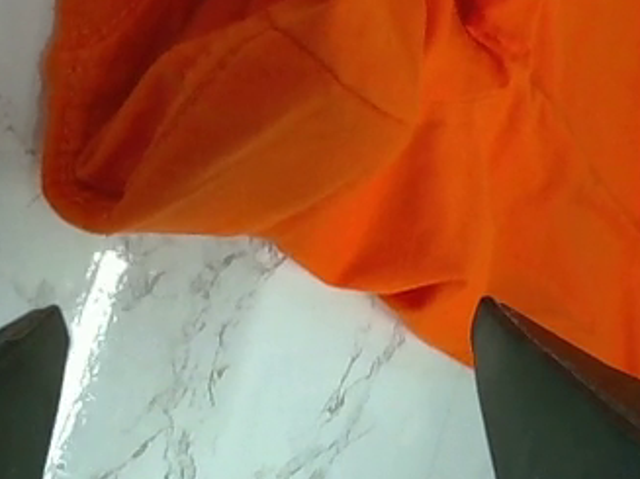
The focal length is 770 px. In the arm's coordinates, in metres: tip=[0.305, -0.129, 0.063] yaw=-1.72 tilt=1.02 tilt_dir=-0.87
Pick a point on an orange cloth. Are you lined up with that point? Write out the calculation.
Orange cloth: pixel (394, 24)
Going straight down, the gripper lands at: (102, 281)
Error right in the picture ≈ 0.028 m
Error up in the picture ≈ 0.059 m
Picture right, in the arm's axes = (cos(yaw), sin(yaw)) = (cos(-1.72), sin(-1.72)) = (-0.149, -0.989)
Picture up, in the arm's axes = (-sin(yaw), cos(yaw)) = (0.989, -0.149)
Move = error right * picture right + error up * picture up = 0.028 * (-0.149, -0.989) + 0.059 * (0.989, -0.149) = (0.054, -0.036) m
Target = tip + move = (0.305, -0.129) + (0.054, -0.036) = (0.359, -0.165) m
Distance to move = sqrt(0.054^2 + (-0.036)^2) = 0.065 m
Lined up (within 0.02 m)? 0.065 >= 0.02, so no
